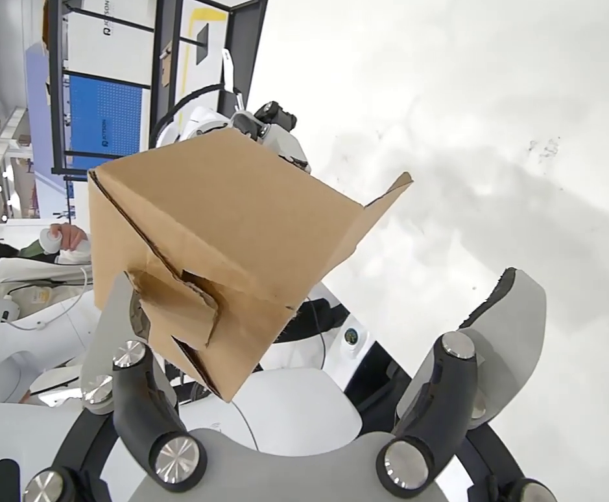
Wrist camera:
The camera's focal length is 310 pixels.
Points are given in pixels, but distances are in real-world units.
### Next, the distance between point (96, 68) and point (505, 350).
Somewhere around 431.6 cm.

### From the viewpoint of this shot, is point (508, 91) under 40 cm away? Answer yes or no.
yes

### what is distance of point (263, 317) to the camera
Its depth is about 12.3 cm.

